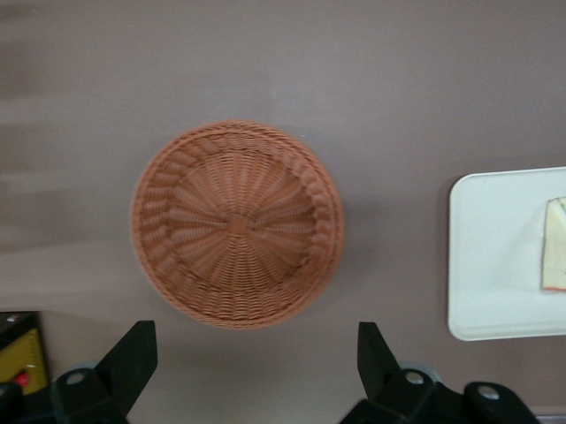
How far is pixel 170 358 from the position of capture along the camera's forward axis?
22.50 inches

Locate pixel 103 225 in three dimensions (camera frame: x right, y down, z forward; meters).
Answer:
(-0.282, 0.014, 0.530)

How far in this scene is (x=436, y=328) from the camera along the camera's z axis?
550 millimetres

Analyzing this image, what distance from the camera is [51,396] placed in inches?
3.83

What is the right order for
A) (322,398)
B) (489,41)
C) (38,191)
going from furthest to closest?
(322,398)
(38,191)
(489,41)

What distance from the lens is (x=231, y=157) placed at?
493 millimetres

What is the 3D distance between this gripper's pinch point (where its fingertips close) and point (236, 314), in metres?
0.363

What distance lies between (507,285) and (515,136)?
228 mm

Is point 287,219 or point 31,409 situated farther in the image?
point 287,219

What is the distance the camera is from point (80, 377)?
0.342 feet

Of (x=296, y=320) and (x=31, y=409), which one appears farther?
(x=296, y=320)

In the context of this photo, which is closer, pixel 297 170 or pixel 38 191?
pixel 297 170

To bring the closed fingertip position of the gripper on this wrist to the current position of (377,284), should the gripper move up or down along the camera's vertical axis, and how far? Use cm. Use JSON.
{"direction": "down", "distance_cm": 5.5}

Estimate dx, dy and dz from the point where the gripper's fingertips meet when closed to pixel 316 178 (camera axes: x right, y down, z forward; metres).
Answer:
(0.053, -0.103, 0.292)

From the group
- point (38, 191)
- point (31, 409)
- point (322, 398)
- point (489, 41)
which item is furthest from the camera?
point (322, 398)

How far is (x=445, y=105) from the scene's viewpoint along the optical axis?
0.485 meters

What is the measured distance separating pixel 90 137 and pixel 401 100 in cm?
45.7

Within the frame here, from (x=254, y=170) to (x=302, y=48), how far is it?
7.16 inches

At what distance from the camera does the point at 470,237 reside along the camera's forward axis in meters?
0.519

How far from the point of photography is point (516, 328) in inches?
21.42

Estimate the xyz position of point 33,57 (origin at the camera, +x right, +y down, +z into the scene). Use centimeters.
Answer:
(-35.9, -22.6, 48.6)

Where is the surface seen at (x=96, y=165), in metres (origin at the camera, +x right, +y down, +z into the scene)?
(-0.283, -0.077, 0.513)

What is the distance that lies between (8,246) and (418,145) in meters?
0.651

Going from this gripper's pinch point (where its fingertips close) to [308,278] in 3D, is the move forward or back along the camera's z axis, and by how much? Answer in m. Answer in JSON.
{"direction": "forward", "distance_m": 0.335}

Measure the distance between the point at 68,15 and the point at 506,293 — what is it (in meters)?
0.764

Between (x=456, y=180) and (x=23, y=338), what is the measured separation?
698mm

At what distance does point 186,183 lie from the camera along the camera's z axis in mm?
502
